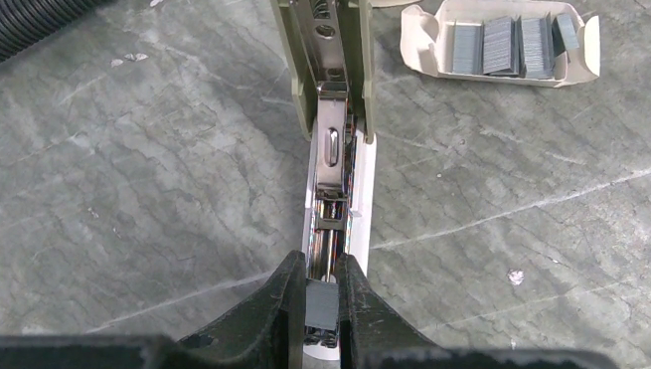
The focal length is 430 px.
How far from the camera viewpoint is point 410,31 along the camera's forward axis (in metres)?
0.196

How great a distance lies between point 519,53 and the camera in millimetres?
190

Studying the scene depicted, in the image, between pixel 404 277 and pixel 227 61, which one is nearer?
pixel 404 277

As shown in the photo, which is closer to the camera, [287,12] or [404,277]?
[287,12]

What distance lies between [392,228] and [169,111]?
127 mm

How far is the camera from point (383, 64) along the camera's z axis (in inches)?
8.20

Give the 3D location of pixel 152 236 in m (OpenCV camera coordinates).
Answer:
(-0.085, 0.026, 0.214)

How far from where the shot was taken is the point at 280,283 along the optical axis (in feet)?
0.342

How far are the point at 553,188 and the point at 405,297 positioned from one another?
0.082 m

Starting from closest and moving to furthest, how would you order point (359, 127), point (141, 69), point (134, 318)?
1. point (359, 127)
2. point (134, 318)
3. point (141, 69)

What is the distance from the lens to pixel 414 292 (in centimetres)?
18.8

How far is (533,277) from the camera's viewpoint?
0.180m

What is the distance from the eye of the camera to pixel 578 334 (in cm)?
17.3

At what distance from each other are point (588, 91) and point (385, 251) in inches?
4.61

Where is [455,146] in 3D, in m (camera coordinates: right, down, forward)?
(0.060, -0.017, 0.196)

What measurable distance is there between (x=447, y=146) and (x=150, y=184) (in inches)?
5.77

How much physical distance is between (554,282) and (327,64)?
0.433ft

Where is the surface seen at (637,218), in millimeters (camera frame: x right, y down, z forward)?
(134, 14, 177)

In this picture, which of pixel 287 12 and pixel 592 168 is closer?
pixel 287 12

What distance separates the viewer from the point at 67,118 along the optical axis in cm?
23.3

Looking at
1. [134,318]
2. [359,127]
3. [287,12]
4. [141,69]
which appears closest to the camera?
[287,12]

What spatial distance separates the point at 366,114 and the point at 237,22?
0.105 metres

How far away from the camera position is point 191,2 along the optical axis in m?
0.232
